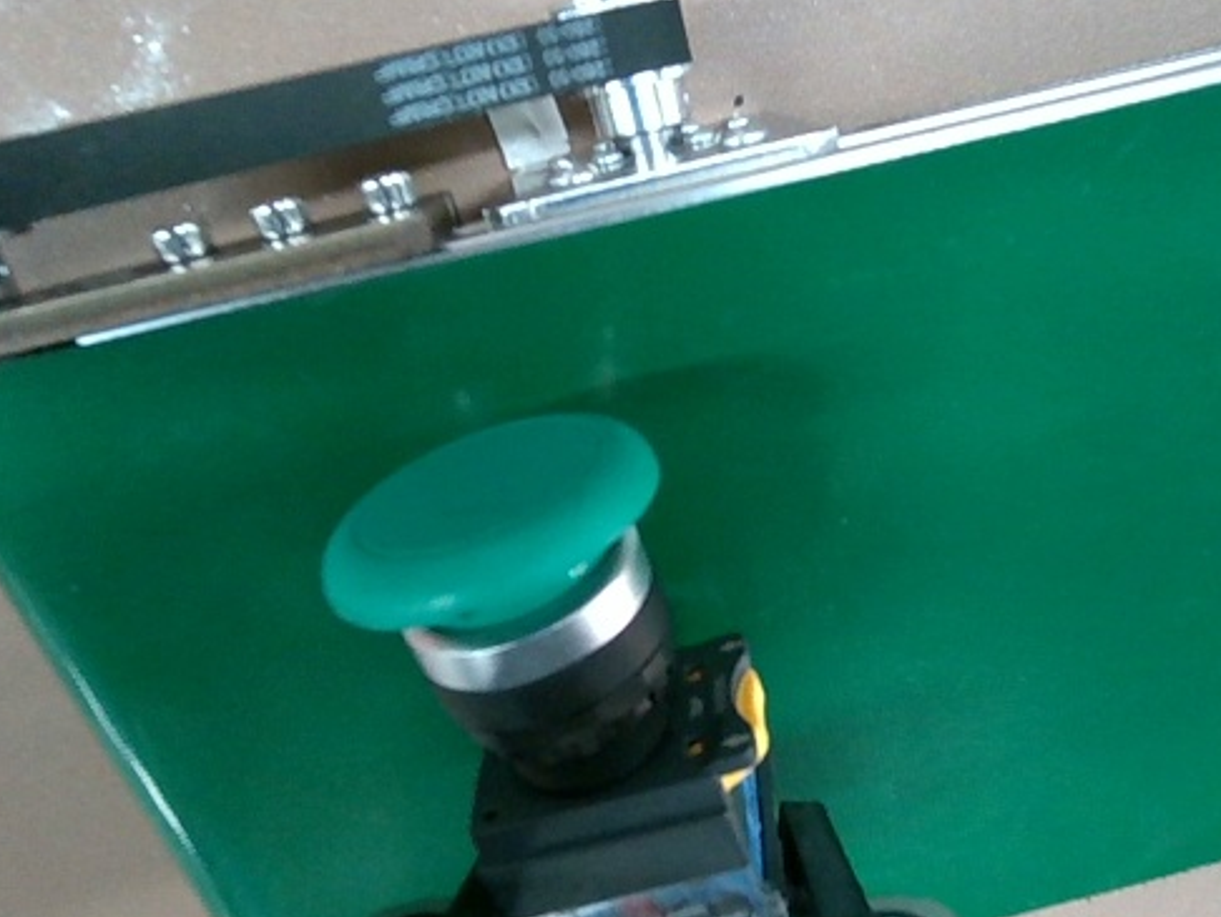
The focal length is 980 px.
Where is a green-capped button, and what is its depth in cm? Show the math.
Location: (486, 526)
Opposite edges: (325, 583), (656, 472)
Span in the image = √((656 − 325)² + (583 − 472)²) = 349 px
Real span ≈ 3.8 cm
Distance from the camera = focal length × real span / span in the image = 980 × 3.8 / 349 = 10.7 cm
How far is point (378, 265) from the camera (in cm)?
12.8
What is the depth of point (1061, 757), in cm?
17.5
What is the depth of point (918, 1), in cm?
18.8
